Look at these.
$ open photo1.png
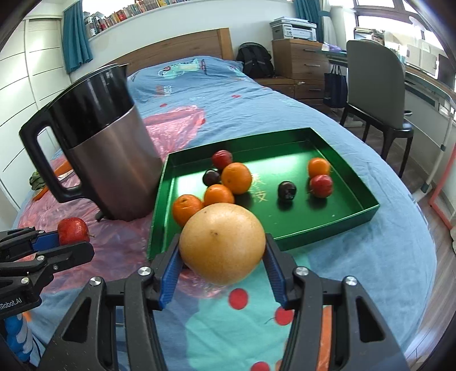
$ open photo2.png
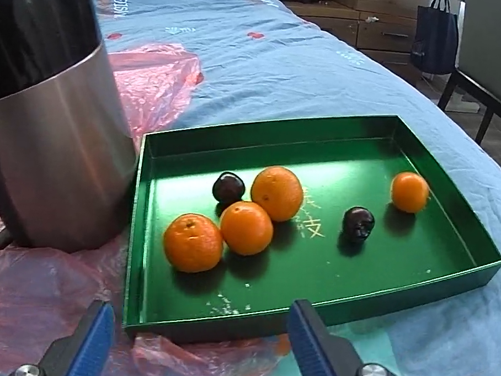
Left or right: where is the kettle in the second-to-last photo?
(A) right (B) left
B
